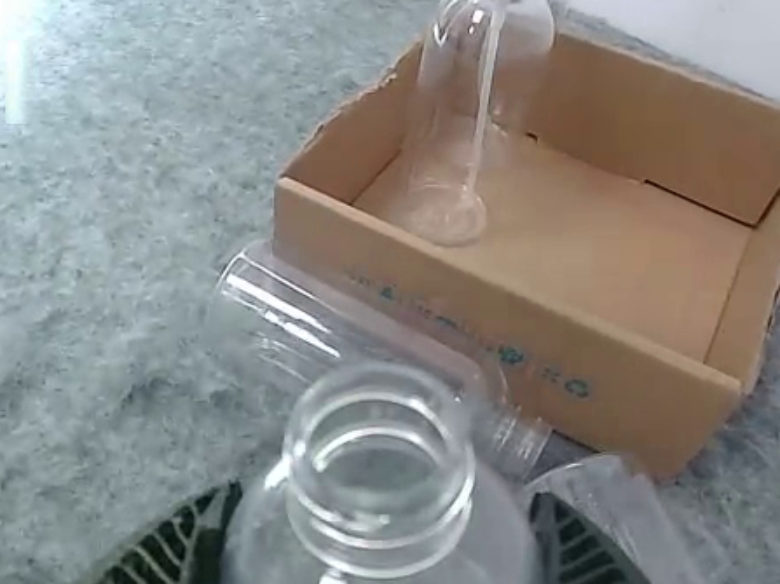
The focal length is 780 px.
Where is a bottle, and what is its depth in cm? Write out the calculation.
Pixel: (489, 40)
Edges: (421, 59), (529, 98)
Apparent size = √((529 − 421)² + (98 − 59)²) = 115 px
Physical size ≈ 4.2 cm
Depth = focal length × physical size ÷ apparent size = 780 × 4.2 ÷ 115 = 28.5 cm
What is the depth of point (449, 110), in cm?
29.1
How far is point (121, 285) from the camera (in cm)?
30.0
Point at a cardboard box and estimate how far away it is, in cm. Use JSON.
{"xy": [620, 285], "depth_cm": 32.5}
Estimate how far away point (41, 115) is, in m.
0.360
